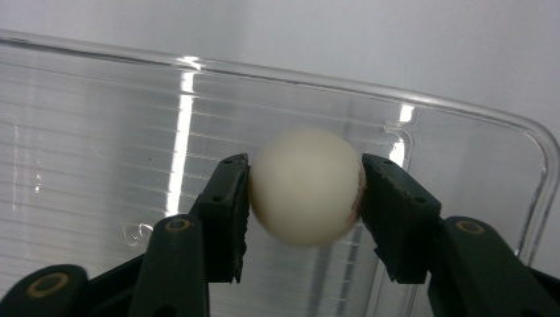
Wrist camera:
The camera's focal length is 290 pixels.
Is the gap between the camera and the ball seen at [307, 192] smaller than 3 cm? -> nope
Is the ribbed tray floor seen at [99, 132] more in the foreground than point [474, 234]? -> nope
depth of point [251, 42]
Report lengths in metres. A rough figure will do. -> 0.14 m
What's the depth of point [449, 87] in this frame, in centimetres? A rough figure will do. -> 14 cm
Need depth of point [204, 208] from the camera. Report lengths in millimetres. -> 71 mm
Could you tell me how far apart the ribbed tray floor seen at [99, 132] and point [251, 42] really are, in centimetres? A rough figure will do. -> 9 cm
